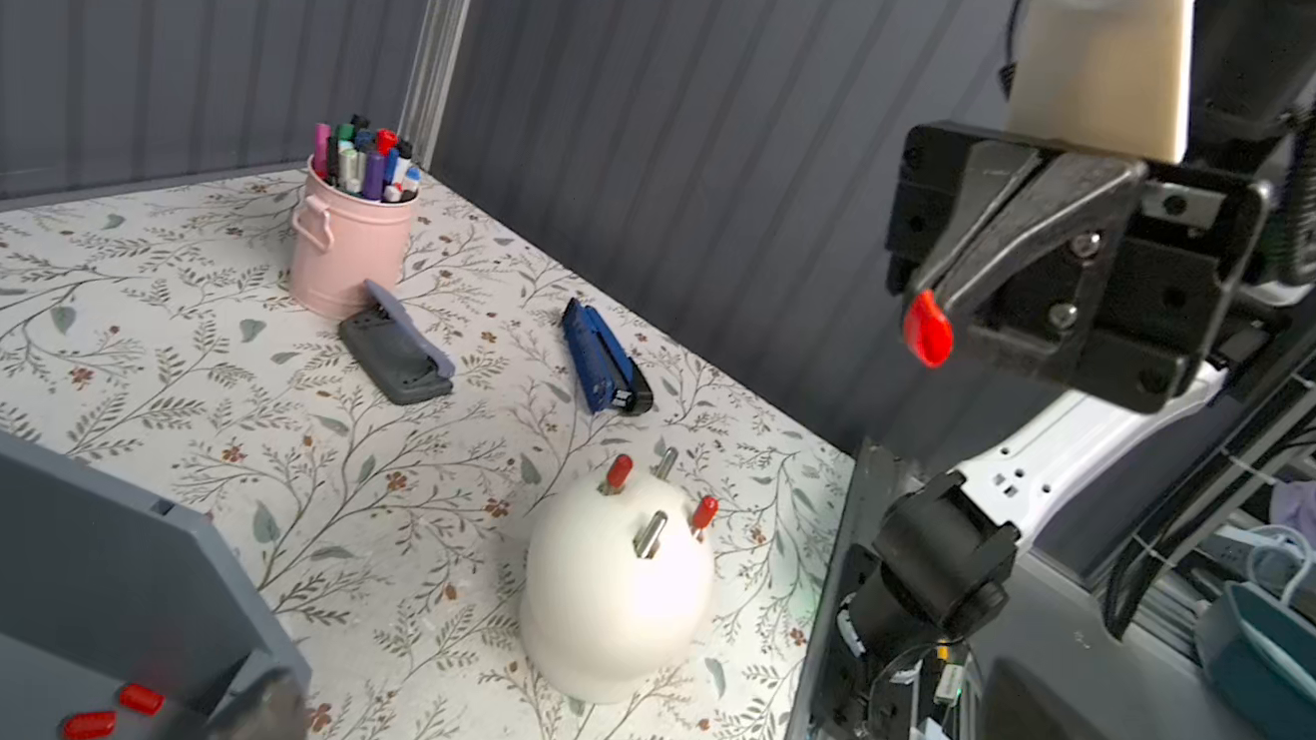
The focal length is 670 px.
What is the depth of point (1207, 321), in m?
0.19
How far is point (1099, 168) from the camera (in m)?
0.19
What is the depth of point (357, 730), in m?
0.35
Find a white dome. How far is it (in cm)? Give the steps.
Pixel: (617, 602)
Endpoints: (525, 569), (713, 591)
Apparent span = √((713 - 525)² + (591 - 569)²) = 189 px
Physical span ≈ 11.3 cm
Depth = focal length × physical span / apparent span = 670 × 11.3 / 189 = 40.1 cm
